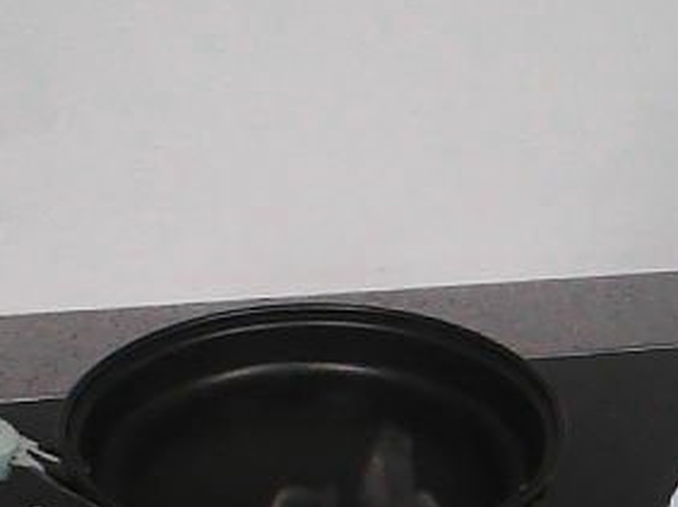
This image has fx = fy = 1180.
Tell me the distance between the surface at x=563, y=42 and the surface at x=126, y=325. A rough figure will do. Don't use digits.

twenty-nine centimetres

In this picture, how far from the camera is the surface at x=46, y=412? A rough figure will do. Don't use digits.

fifty-six centimetres

Taking 100 centimetres as the threshold, is the surface at x=563, y=42 beyond it from the camera? Reply YES or NO.

NO

How far do you reckon the surface at x=590, y=282 is from the surface at x=357, y=133? A rough figure will do. Don't use digits.

eighteen centimetres

Camera-to-surface at x=554, y=138 range? A rough figure will do. Don't use digits.

sixty-eight centimetres

What's the distance from my viewpoint to the surface at x=126, y=325? A rough figure will do. Don't use digits.

sixty-five centimetres

Estimate the distance from the camera to the surface at x=590, y=282. A rough figure will do. Don't use digits.

seventy-one centimetres

What's the 3D distance the surface at x=44, y=368 to the surface at x=554, y=138? A rough figure will do. Don't use digits.

thirty-one centimetres

